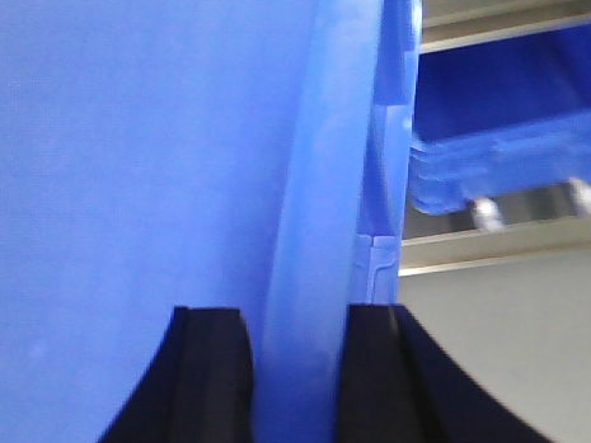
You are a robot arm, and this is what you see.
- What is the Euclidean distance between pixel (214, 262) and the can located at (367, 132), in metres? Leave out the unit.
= can not visible
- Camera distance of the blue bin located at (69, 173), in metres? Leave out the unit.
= 0.313
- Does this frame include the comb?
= no
